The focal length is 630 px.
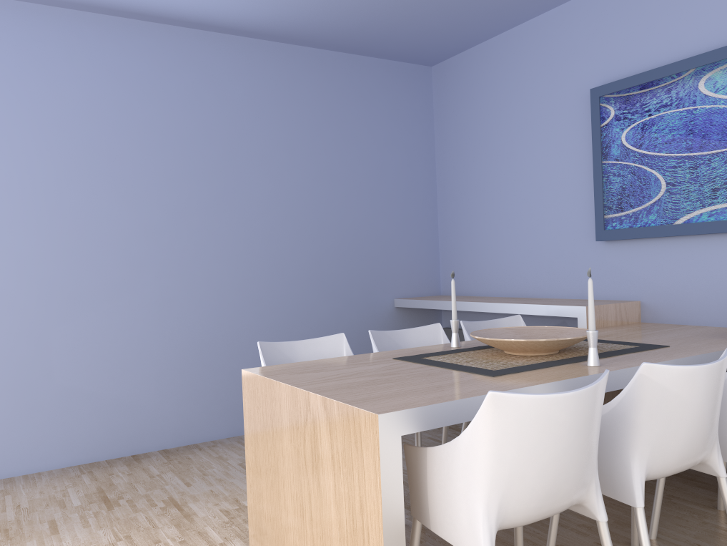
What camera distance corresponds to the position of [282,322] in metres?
4.43

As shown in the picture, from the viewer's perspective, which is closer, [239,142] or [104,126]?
[104,126]

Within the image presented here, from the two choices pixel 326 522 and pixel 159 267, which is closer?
pixel 326 522

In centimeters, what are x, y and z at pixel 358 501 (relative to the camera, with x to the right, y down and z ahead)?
(-1, 63, 174)

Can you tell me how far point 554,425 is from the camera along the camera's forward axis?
1.56 m

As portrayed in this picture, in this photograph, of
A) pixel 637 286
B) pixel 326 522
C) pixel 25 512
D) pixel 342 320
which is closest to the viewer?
pixel 326 522

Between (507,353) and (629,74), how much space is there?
2.00 metres

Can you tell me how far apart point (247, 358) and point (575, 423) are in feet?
9.89

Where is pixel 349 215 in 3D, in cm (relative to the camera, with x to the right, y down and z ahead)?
(-11, -43, 473)

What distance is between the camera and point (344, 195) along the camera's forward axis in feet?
15.4

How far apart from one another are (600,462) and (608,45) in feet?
8.84

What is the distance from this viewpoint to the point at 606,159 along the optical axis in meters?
3.68

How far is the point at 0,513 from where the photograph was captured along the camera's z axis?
302 centimetres

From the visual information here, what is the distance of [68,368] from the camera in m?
3.73

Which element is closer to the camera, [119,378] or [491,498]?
[491,498]

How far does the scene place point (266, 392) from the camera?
7.48 ft

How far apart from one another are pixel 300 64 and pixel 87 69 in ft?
4.70

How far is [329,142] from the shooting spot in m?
4.65

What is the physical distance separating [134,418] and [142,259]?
0.98 meters

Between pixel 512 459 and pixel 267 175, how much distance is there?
10.6 feet

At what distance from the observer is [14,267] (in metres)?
3.59

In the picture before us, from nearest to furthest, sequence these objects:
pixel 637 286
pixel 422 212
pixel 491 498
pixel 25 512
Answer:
1. pixel 491 498
2. pixel 25 512
3. pixel 637 286
4. pixel 422 212

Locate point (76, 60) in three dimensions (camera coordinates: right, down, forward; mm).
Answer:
(-1704, -1262, 3773)
